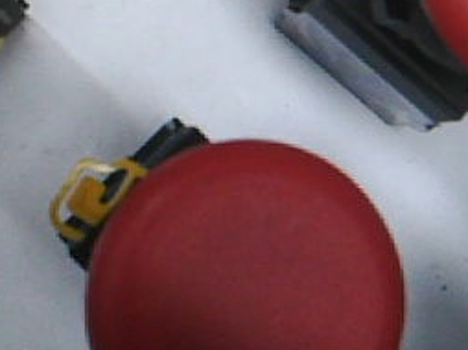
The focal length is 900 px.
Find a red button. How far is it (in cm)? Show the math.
Pixel: (249, 295)
Opposite edges: (87, 303), (404, 303)
Span in pixels = 404 - 87 = 317 px
Physical span ≈ 3.8 cm
Depth = focal length · physical span / span in pixels = 900 · 3.8 / 317 = 10.8 cm
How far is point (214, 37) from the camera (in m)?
0.181
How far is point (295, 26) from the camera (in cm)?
17.3
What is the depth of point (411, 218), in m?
0.185
